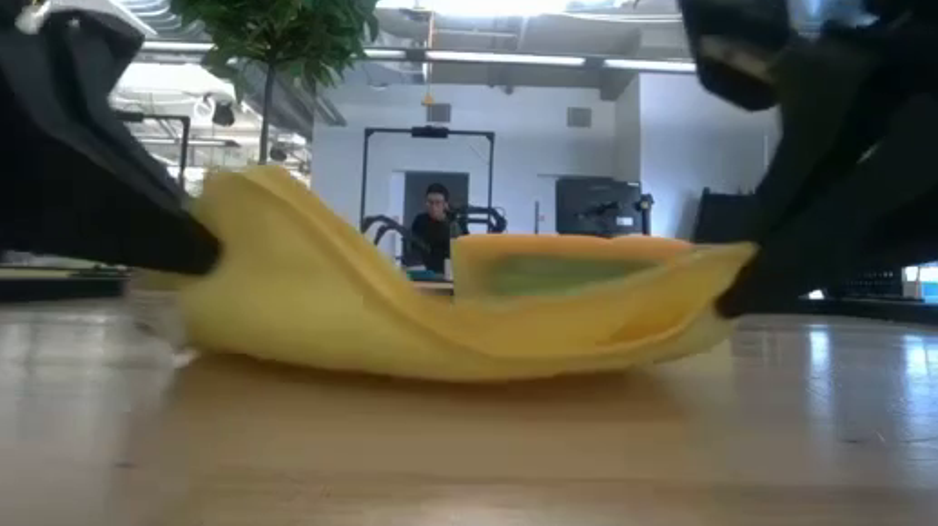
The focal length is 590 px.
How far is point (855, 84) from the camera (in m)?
0.166
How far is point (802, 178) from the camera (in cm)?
17.3
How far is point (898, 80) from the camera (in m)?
0.176
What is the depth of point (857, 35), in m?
0.178
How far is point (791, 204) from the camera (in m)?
0.176
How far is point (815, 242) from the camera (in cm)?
16.3
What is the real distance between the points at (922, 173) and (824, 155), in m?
0.027
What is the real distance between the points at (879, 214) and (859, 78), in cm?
4.3
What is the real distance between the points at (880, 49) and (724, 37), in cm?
6.5
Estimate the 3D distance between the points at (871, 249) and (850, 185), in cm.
2.5
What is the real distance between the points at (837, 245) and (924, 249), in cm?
3.5
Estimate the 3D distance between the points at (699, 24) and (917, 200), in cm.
10.3
